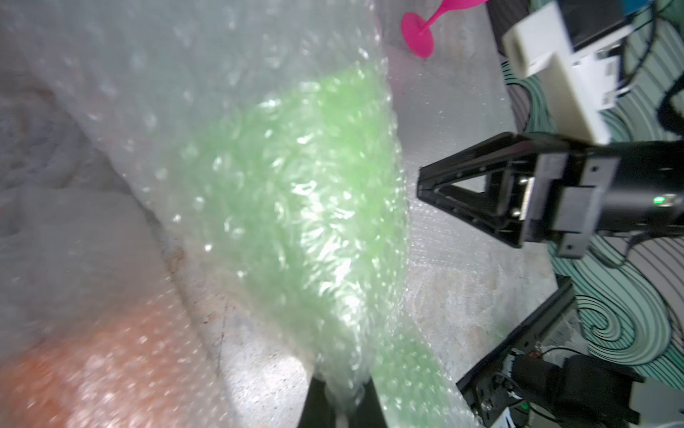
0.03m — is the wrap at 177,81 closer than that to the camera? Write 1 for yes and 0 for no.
0

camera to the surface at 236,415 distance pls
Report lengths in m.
That's 0.226m.

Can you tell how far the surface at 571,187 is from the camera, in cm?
The surface at 571,187 sits about 14.6cm away.

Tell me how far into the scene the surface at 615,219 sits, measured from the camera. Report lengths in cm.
That's 15.4cm.

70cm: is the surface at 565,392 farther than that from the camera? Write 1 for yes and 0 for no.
0

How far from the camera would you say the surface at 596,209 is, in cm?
Depth: 14.5cm.

